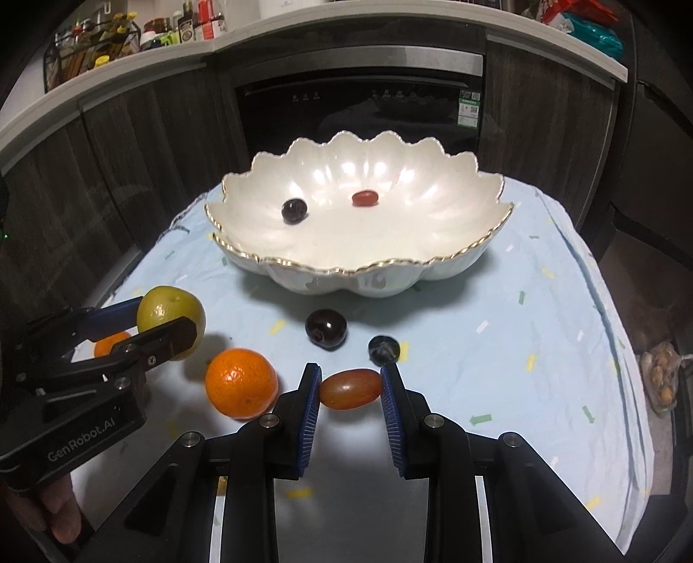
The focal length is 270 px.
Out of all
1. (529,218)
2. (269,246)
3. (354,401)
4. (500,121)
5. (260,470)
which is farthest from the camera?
(500,121)

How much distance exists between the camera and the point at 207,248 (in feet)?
0.883

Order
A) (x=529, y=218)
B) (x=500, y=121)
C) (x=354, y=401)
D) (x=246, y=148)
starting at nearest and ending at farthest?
(x=354, y=401) < (x=529, y=218) < (x=500, y=121) < (x=246, y=148)

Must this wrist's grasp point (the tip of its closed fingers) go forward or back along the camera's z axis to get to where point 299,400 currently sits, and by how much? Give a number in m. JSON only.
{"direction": "back", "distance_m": 0.043}

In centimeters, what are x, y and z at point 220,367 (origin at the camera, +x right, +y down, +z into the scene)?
(-7.2, 3.9, 13.2)

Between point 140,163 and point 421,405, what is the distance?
596 millimetres

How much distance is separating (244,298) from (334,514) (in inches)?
7.00

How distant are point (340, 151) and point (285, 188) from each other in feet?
0.299

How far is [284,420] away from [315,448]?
7.6 centimetres

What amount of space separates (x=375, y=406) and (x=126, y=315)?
168 mm

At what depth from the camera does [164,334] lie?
0.108 m

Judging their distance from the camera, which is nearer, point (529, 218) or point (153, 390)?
point (153, 390)

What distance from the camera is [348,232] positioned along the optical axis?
25.5cm

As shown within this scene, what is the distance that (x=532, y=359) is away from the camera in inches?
6.10

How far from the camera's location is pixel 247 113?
522 millimetres

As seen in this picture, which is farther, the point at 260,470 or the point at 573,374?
the point at 573,374

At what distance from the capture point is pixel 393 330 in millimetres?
186

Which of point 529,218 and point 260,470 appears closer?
point 260,470

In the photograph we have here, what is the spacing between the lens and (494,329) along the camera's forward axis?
0.176 metres

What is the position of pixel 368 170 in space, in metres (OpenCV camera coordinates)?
(0.024, -0.165, 0.318)

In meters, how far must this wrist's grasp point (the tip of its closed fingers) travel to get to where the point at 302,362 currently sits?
0.056

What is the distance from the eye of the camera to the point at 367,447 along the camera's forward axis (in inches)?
5.24

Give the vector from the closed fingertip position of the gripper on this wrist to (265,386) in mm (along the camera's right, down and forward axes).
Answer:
(-48, 13, 8)

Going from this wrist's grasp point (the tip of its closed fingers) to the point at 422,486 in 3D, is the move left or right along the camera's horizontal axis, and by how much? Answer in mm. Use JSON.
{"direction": "right", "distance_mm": 38}

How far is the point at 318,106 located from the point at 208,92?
292mm

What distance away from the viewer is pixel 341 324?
0.570 ft

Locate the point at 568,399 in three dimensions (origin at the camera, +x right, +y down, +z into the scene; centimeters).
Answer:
(15.1, 7.0, 12.8)
